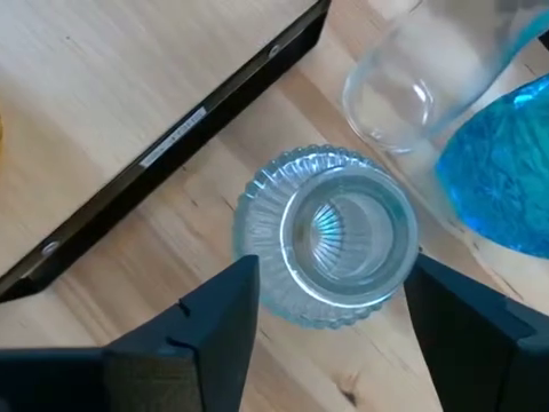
A curtain drawn sideways across the camera's view hides the bright blue vase at pixel x=548, y=172 sooner than the pale blue ribbed vase at pixel x=326, y=234. Was it drawn from the right or left?
[a] left [b] right
-> [b] right
Assuming grippers parked at each side edge of the image and the closer one picks things up, will the left gripper pick up the bright blue vase at pixel x=548, y=172?
[a] yes [b] no
-> [b] no
In standard image coordinates, where y grows downward, which of the pale blue ribbed vase at pixel x=326, y=234 or the bright blue vase at pixel x=548, y=172 has the smaller y value?
[a] the pale blue ribbed vase [b] the bright blue vase
-> [b] the bright blue vase
